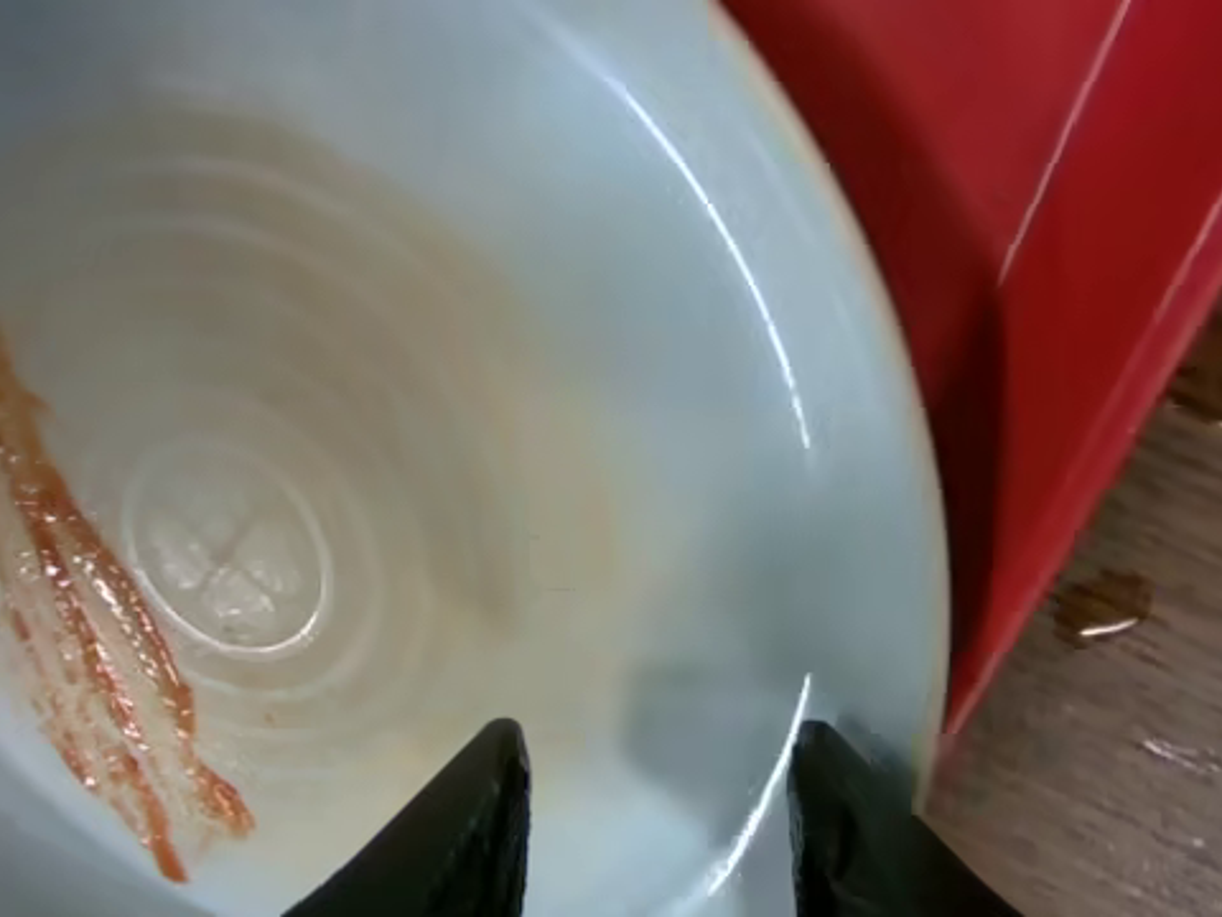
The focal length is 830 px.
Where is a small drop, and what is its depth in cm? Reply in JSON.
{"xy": [1101, 607], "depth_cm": 9.3}
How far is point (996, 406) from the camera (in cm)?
8.6
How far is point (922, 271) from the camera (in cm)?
8.6
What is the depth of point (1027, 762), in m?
0.103
